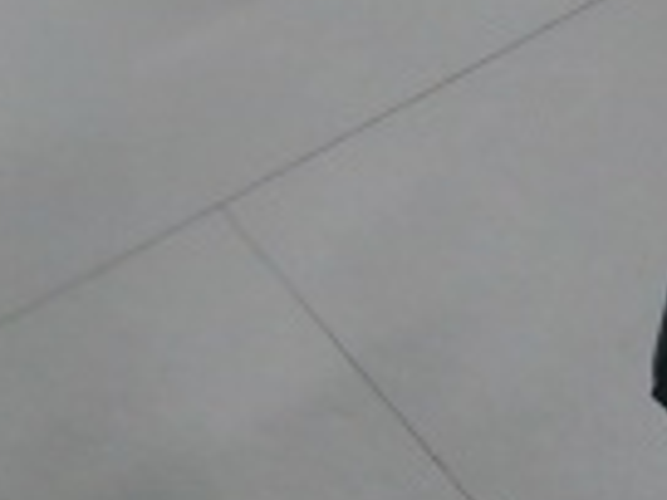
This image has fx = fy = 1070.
Looking at the spot at 120,144 and the spot at 335,2, the one further back is the spot at 335,2.
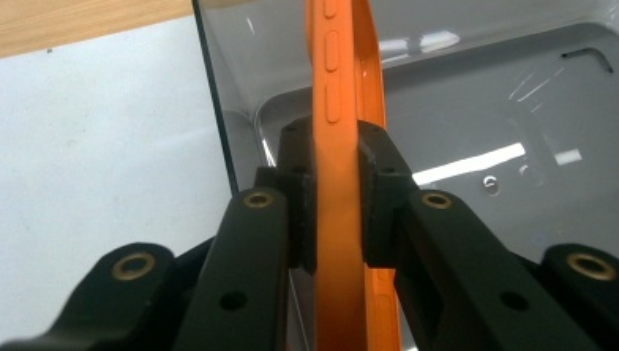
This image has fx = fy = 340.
Looking at the spot at 338,245 and the spot at 33,83, the one further back is the spot at 33,83.
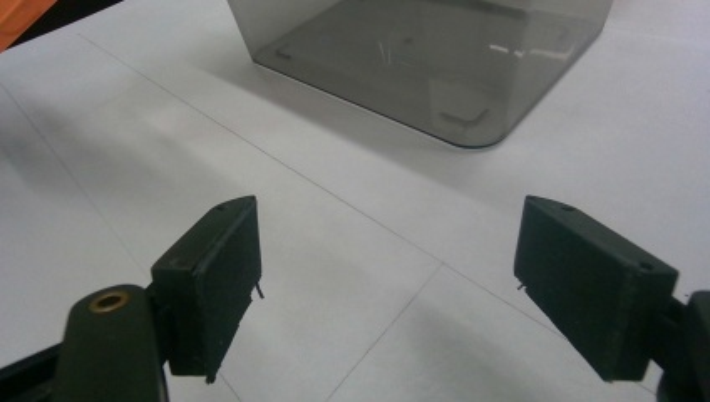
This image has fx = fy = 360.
Looking at the spot at 200,382 and the spot at 245,64, the one further back is the spot at 245,64.
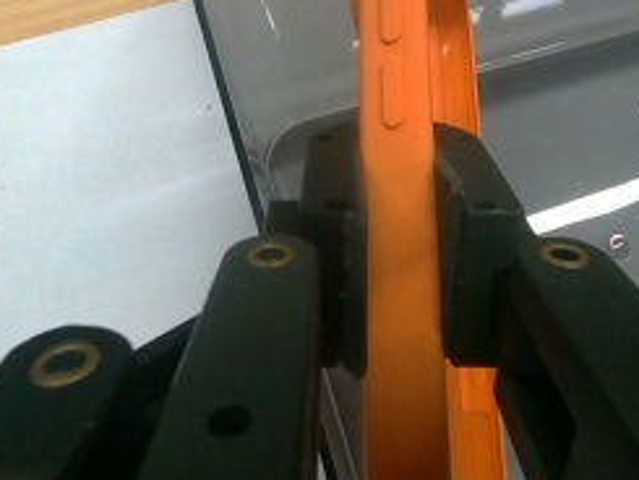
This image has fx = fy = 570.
Looking at the spot at 551,452 and the spot at 61,150, the one further back is the spot at 61,150.
